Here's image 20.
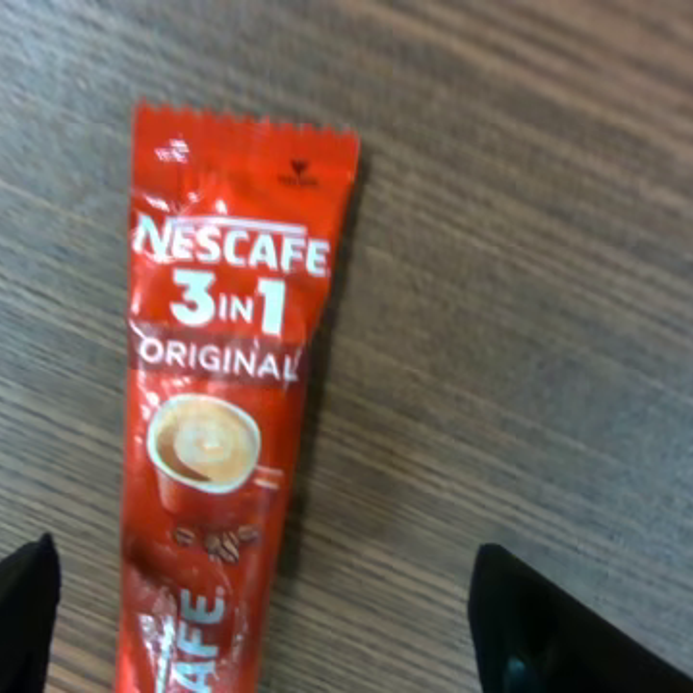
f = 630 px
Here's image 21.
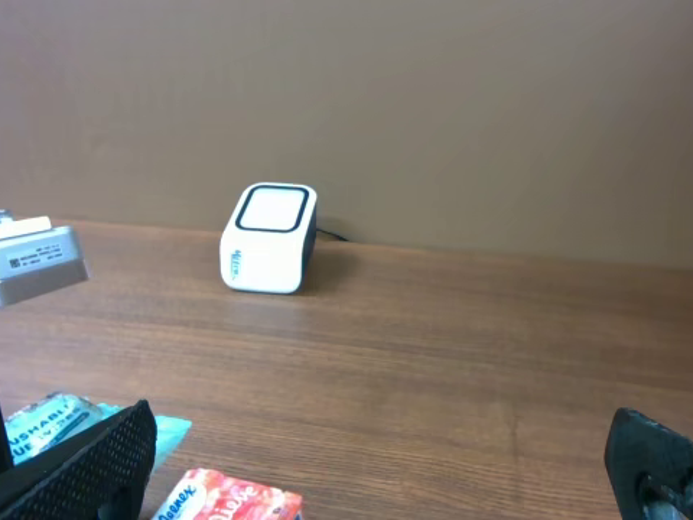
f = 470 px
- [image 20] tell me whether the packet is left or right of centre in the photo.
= left
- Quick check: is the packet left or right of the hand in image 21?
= left
